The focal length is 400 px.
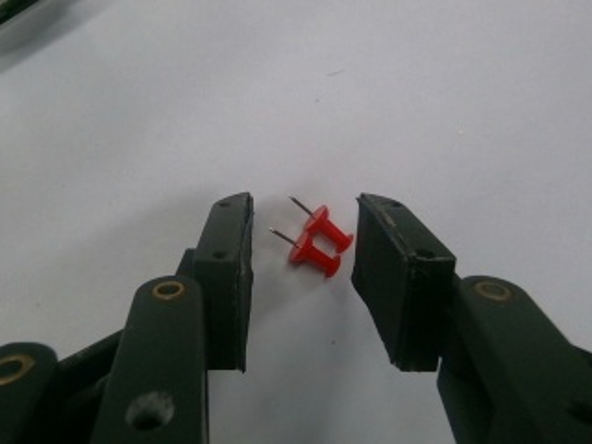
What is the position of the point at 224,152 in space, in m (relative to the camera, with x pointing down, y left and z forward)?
(-0.021, 0.021, 0.118)

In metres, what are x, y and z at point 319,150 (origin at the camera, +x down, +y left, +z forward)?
(-0.022, -0.007, 0.126)

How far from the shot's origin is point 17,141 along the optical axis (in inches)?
4.06

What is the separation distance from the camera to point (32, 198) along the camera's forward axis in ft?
0.334

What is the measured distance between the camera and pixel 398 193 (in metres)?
0.132

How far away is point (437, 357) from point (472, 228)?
70 mm

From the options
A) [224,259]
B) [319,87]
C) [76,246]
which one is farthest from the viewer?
[319,87]

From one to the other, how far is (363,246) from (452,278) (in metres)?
0.026

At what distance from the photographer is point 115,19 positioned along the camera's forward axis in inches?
4.57

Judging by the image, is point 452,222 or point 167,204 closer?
point 167,204

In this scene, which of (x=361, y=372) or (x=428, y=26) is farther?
(x=428, y=26)

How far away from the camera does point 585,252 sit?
147 millimetres

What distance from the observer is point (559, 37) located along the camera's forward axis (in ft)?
0.529

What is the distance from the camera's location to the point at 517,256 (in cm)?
13.9

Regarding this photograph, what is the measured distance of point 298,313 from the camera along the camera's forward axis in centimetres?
11.6

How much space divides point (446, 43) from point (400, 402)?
12.2 centimetres

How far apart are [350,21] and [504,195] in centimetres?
7.9
